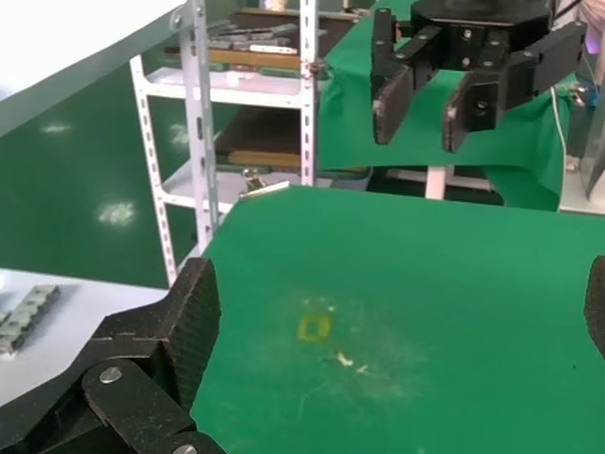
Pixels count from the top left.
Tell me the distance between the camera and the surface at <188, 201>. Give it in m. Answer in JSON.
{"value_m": 2.54}
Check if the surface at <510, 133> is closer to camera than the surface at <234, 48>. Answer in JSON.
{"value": true}
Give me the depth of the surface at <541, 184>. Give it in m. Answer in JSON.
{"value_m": 1.72}
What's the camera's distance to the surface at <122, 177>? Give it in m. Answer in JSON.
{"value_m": 3.47}
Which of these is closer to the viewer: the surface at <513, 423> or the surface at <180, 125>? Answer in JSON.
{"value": "surface at <513, 423>"}
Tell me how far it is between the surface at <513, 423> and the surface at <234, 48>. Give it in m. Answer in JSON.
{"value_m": 2.01}
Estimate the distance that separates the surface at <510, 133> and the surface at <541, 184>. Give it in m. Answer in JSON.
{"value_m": 0.18}
